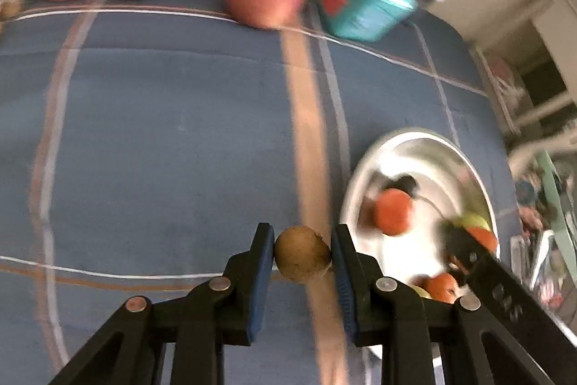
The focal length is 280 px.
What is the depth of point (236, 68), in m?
0.223
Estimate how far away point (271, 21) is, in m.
0.235
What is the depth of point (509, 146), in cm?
45.9
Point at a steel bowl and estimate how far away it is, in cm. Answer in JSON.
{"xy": [470, 172], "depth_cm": 28.3}
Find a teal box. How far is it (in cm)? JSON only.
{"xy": [363, 11], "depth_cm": 25.9}
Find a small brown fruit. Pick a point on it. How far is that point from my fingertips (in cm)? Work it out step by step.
Where the fingertips would meet: pixel (297, 229), depth: about 13.1 cm
Small brown fruit: pixel (301, 252), depth: about 11.1 cm
Forward = object depth - fingertip depth = 11.1 - 13.1 = -2.0 cm
Right of the fingertips: about 0.2 cm
Down from the fingertips: about 0.5 cm
Distance = sqrt(forward^2 + right^2 + down^2) = sqrt((-2.0)^2 + 0.2^2 + 0.5^2) = 2.1 cm
